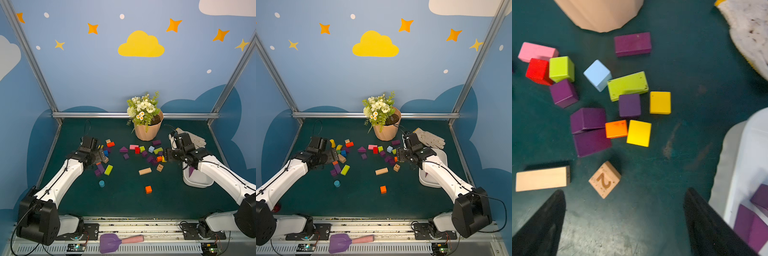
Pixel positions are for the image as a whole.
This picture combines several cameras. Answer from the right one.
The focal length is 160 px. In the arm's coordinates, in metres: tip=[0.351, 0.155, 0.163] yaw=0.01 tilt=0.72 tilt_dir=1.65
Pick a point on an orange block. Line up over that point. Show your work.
Orange block: pixel (616, 129)
Going straight down, the gripper lands at: (628, 172)
Offset right in the picture: about -0.015 m
Offset up in the picture: about 0.056 m
Picture right, in the arm's axes = (cos(yaw), sin(yaw)) = (cos(0.01), sin(0.01)) = (1.000, 0.010)
Picture up, in the arm's axes = (-sin(yaw), cos(yaw)) = (-0.010, 1.000)
Move = offset right * picture right + offset up * picture up = -0.015 * (1.000, 0.010) + 0.056 * (-0.010, 1.000) = (-0.016, 0.056) m
Goal = tip + move = (0.351, 0.155) + (-0.016, 0.056) = (0.335, 0.211) m
Distance to move = sqrt((-0.016)^2 + 0.056^2) = 0.058 m
Already lined up (within 0.02 m)? 0.058 >= 0.02, so no
